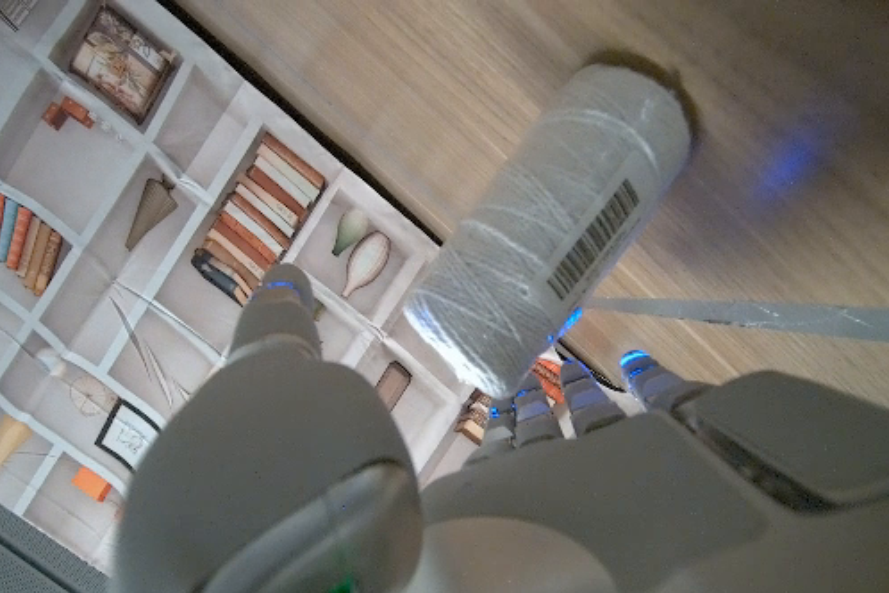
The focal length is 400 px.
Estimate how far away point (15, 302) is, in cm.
70.1
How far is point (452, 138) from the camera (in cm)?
28.2
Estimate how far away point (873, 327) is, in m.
0.139
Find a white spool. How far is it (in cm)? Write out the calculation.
Pixel: (548, 225)
Opposite edges: (493, 180), (610, 269)
Size in the image = √((610 − 493)² + (269 − 180)²) = 147 px
True size ≈ 4.7 cm
Distance from the camera = focal length × true size ÷ size in the image = 400 × 4.7 ÷ 147 = 12.8 cm
